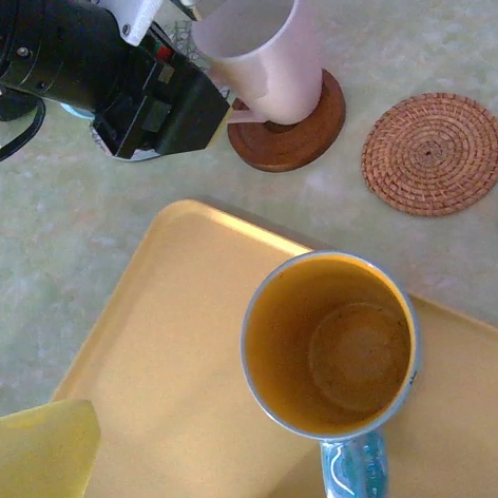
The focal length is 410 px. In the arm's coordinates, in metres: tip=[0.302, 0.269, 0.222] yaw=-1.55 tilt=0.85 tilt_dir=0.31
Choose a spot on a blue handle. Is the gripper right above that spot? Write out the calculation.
Blue handle: at (352, 463)
Going straight down, the gripper lands at: (369, 412)
Offset right in the image ≈ -0.010 m
Offset up in the image ≈ -0.021 m
Image right, in the arm's axes = (cos(yaw), sin(yaw)) = (cos(-1.55), sin(-1.55)) = (0.021, -1.000)
Image up, in the arm's axes = (-sin(yaw), cos(yaw)) = (1.000, 0.021)
Move = offset right × image right + offset up × image up = -0.010 × (0.021, -1.000) + (-0.021) × (1.000, 0.021) = (-0.021, 0.010) m
Target = tip + move = (0.302, 0.269) + (-0.021, 0.010) = (0.281, 0.279) m
Distance to move = √((-0.021)² + 0.010²) = 0.023 m
Lined up (within 0.02 m)? 0.023 ≥ 0.02, so no
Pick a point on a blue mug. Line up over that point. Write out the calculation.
Blue mug: at (329, 347)
Going straight down, the gripper lands at: (369, 412)
Offset right in the image ≈ -0.042 m
Offset up in the image ≈ 0.044 m
Image right, in the arm's axes = (cos(yaw), sin(yaw)) = (cos(-1.55), sin(-1.55)) = (0.021, -1.000)
Image up, in the arm's axes = (-sin(yaw), cos(yaw)) = (1.000, 0.021)
Move = offset right × image right + offset up × image up = -0.042 × (0.021, -1.000) + 0.044 × (1.000, 0.021) = (0.043, 0.043) m
Target = tip + move = (0.302, 0.269) + (0.043, 0.043) = (0.345, 0.312) m
Distance to move = √(0.043² + 0.043²) = 0.061 m
Lined up already (within 0.02 m)? 0.061 ≥ 0.02, so no
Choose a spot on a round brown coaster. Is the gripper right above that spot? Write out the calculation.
Round brown coaster: at (435, 150)
Going straight down, the gripper lands at: (369, 412)
Offset right in the image ≈ 0.050 m
Offset up in the image ≈ 0.189 m
Image right, in the arm's axes = (cos(yaw), sin(yaw)) = (cos(-1.55), sin(-1.55)) = (0.021, -1.000)
Image up, in the arm's axes = (-sin(yaw), cos(yaw)) = (1.000, 0.021)
Move = offset right × image right + offset up × image up = 0.050 × (0.021, -1.000) + 0.189 × (1.000, 0.021) = (0.190, -0.046) m
Target = tip + move = (0.302, 0.269) + (0.190, -0.046) = (0.492, 0.223) m
Distance to move = √(0.190² + (-0.046)²) = 0.195 m
Lined up (within 0.02 m)? 0.195 ≥ 0.02, so no
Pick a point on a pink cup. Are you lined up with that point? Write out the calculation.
Pink cup: at (256, 52)
Going straight down, the gripper lands at: (369, 412)
Offset right in the image ≈ -0.053 m
Offset up in the image ≈ 0.218 m
Image right, in the arm's axes = (cos(yaw), sin(yaw)) = (cos(-1.55), sin(-1.55)) = (0.021, -1.000)
Image up, in the arm's axes = (-sin(yaw), cos(yaw)) = (1.000, 0.021)
Move = offset right × image right + offset up × image up = -0.053 × (0.021, -1.000) + 0.218 × (1.000, 0.021) = (0.217, 0.058) m
Target = tip + move = (0.302, 0.269) + (0.217, 0.058) = (0.519, 0.327) m
Distance to move = √(0.217² + 0.058²) = 0.225 m
Lined up (within 0.02 m)? 0.225 ≥ 0.02, so no
